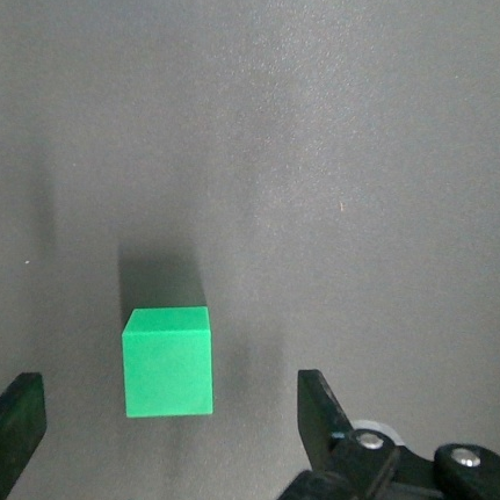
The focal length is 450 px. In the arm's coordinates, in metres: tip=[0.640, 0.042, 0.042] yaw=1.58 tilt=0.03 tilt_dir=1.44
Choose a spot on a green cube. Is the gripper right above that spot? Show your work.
Green cube: pixel (168, 361)
Where the gripper would land: (173, 390)
Gap right in the picture: about -0.002 m
Gap up in the picture: about 0.012 m
Picture right, in the arm's axes = (cos(yaw), sin(yaw)) = (cos(1.58), sin(1.58)) = (-0.009, 1.000)
Picture up, in the arm's axes = (-sin(yaw), cos(yaw)) = (-1.000, -0.009)
Move = gap right * picture right + gap up * picture up = -0.002 * (-0.009, 1.000) + 0.012 * (-1.000, -0.009) = (-0.012, -0.002) m
New position = tip + move = (0.640, 0.042) + (-0.012, -0.002) = (0.628, 0.040) m
Length of the move = sqrt((-0.012)^2 + (-0.002)^2) = 0.012 m
Lined up (within 0.02 m)? 0.012 < 0.02, so yes
